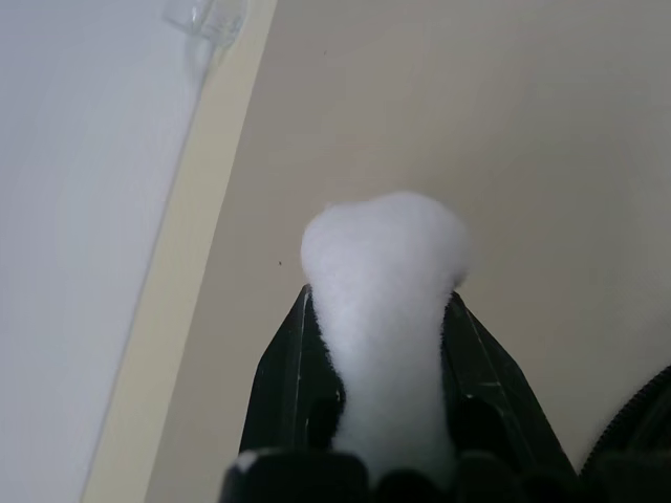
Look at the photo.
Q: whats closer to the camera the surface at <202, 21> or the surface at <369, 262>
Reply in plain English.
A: When the surface at <202, 21> and the surface at <369, 262> are compared by distance to the camera, the closer is the surface at <369, 262>.
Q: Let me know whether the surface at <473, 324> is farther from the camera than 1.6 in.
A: Yes
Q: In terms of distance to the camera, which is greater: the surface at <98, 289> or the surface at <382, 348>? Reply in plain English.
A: In this photo, of the surface at <98, 289> and the surface at <382, 348>, the more distant one is the surface at <98, 289>.
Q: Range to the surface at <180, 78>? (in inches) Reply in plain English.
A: The photo places the surface at <180, 78> at a depth of 20 in.
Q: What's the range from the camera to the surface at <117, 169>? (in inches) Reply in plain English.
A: The surface at <117, 169> is at a depth of 18 in.
